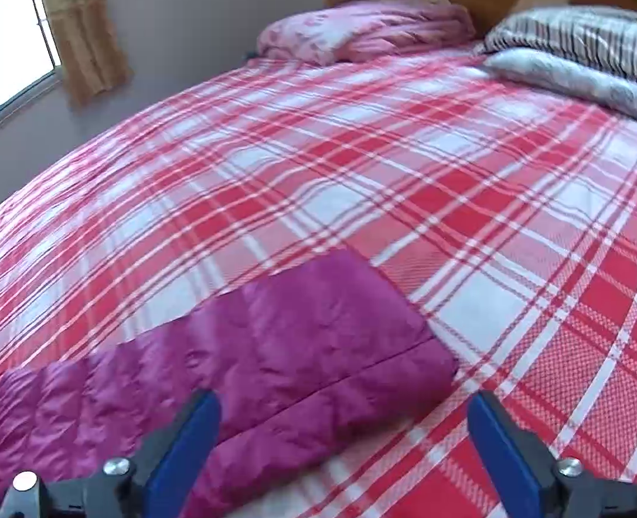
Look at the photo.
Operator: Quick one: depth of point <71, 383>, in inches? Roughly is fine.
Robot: I'd estimate 8in.
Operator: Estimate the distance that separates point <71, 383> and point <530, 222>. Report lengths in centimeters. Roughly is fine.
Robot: Estimated: 38cm.
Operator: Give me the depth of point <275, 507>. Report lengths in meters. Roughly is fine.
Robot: Roughly 0.14m.
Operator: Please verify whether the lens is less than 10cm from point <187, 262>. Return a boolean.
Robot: False
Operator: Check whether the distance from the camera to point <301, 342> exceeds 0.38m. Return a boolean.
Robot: False
